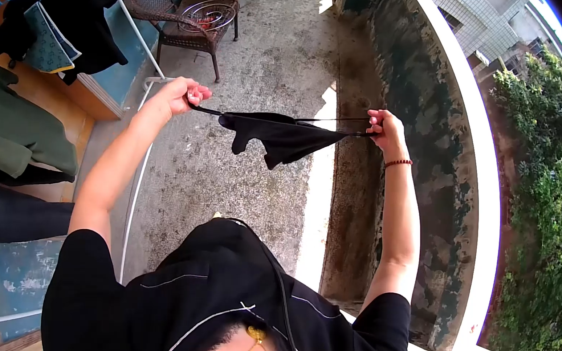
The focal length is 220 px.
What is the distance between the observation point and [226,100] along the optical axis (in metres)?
1.495

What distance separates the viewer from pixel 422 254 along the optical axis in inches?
34.68

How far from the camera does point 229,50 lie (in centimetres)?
161.9

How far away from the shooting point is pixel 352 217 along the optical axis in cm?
147.7

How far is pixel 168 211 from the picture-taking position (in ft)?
4.193

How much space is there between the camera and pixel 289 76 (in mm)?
1665

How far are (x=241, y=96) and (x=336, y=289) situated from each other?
58.96 inches

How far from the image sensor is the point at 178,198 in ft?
4.301

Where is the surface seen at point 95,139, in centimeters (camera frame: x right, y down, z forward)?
(-140.4, -32.4, 126.3)

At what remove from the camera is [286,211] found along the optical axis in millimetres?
1405

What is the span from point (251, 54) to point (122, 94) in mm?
1069

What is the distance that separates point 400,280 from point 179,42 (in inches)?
63.69

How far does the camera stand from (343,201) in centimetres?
148.3

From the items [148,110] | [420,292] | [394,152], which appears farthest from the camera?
[420,292]

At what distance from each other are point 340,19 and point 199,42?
1672 mm

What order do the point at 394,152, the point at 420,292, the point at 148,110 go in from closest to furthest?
1. the point at 148,110
2. the point at 394,152
3. the point at 420,292

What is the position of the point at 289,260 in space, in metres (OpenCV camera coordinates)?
(0.061, 0.527, 1.330)

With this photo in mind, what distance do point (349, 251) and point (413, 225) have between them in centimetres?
120.0

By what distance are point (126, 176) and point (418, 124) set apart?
1.374m

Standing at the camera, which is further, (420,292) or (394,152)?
(420,292)

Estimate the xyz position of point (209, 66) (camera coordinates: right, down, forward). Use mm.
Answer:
(-541, -872, 1544)
